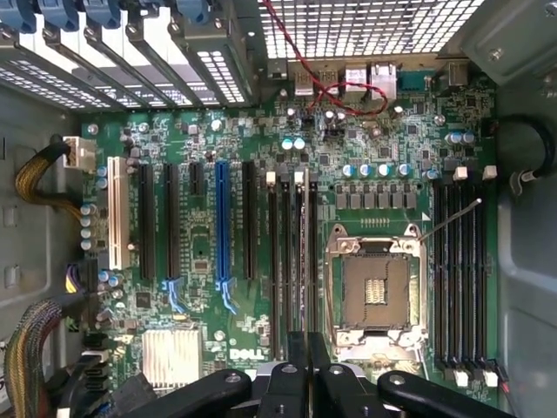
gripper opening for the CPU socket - 0.078m
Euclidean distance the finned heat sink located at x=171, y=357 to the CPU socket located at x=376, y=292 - 0.166m
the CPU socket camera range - 0.262m
